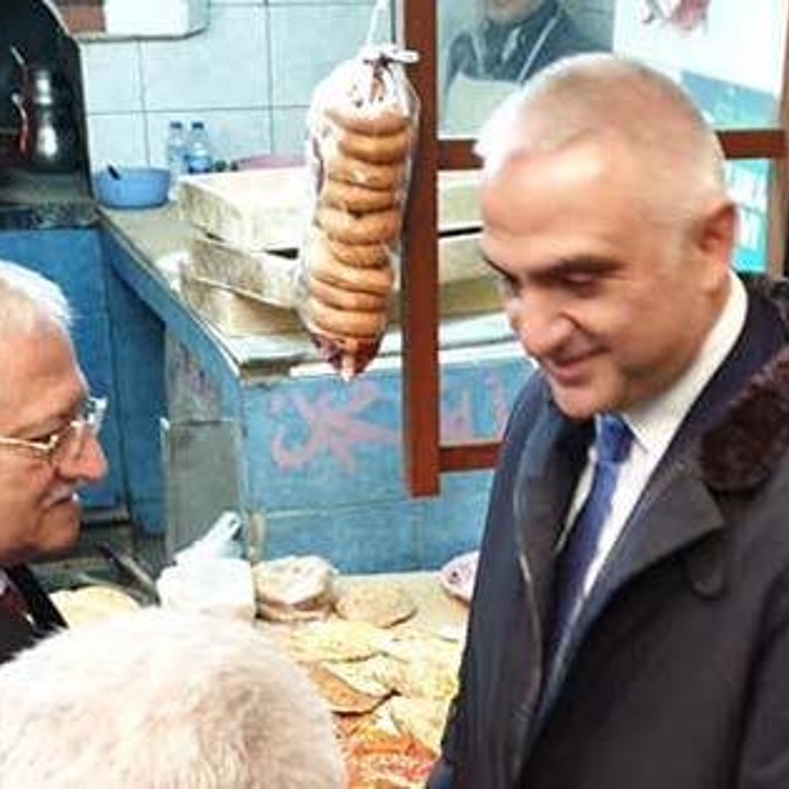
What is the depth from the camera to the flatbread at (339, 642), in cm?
242.4
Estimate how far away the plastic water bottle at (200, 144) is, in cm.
482.4
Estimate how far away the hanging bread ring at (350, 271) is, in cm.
221.7
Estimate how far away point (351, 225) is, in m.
2.19
